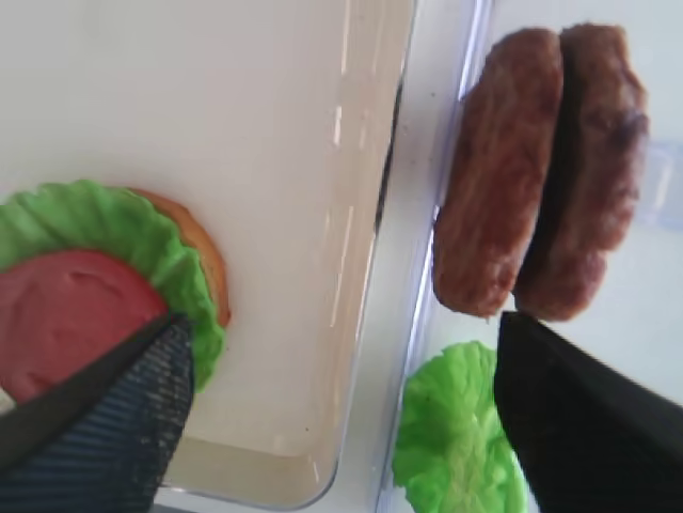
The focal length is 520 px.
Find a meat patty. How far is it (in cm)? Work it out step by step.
Location: (489, 211)
Endpoints: (464, 312), (531, 29)
Apparent size = √((531 - 464)² + (312 - 29)²) = 291 px
True size ≈ 8.2 cm
Distance from the camera = focal length · true size / apparent size = 520 · 8.2 / 291 = 14.7 cm
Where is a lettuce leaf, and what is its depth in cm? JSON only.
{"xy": [456, 465], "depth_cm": 22.3}
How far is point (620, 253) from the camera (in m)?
0.23
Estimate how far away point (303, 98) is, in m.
0.22
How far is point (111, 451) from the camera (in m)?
0.08
